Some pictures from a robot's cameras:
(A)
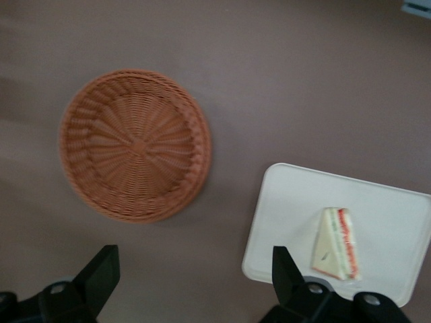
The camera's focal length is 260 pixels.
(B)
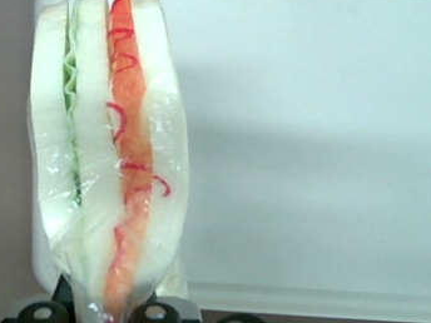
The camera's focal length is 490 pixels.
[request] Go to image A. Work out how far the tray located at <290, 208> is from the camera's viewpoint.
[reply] 21.9 in
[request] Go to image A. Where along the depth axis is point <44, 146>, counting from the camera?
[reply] 21.6 in
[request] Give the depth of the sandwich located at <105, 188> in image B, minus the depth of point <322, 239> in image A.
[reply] -16.9 in
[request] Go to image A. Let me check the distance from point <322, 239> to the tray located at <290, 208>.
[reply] 3.9 in
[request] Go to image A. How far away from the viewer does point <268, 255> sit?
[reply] 22.4 in
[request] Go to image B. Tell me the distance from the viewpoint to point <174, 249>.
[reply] 5.3 in
